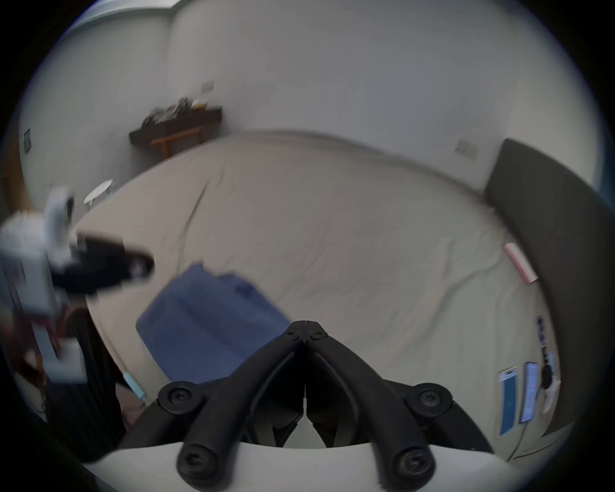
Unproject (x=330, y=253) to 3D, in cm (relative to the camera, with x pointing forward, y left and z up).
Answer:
(36.4, -4.5, -1.4)

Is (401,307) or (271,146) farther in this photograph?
(271,146)

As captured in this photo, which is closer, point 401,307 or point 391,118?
point 401,307

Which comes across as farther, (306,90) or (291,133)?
(291,133)

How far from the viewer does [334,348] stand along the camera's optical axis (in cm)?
7.7

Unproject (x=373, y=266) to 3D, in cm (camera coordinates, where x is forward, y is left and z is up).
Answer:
(34.4, -12.9, -4.0)

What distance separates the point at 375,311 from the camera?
0.28m

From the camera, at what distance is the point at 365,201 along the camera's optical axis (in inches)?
20.74

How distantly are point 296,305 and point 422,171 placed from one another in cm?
108.1

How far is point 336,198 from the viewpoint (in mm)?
527

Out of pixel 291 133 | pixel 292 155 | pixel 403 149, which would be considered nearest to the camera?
pixel 292 155

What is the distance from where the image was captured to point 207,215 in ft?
1.40

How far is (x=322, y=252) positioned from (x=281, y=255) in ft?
0.27

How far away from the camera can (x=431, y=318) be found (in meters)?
0.26

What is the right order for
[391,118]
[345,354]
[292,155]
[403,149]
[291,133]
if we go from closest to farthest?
1. [345,354]
2. [292,155]
3. [391,118]
4. [403,149]
5. [291,133]

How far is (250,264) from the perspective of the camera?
32.8 cm

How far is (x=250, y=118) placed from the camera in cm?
125.1

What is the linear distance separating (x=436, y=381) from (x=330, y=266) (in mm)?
281

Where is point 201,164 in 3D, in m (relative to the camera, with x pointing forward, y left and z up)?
(0.704, 0.499, 0.382)

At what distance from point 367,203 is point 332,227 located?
7.03 inches

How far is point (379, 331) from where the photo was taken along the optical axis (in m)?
0.25

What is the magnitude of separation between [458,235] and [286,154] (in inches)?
31.58

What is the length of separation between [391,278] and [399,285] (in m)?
0.02
